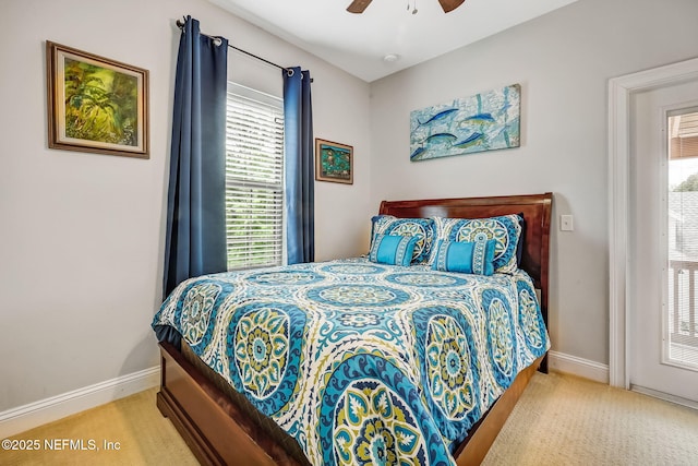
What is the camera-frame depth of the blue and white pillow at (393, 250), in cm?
251.0
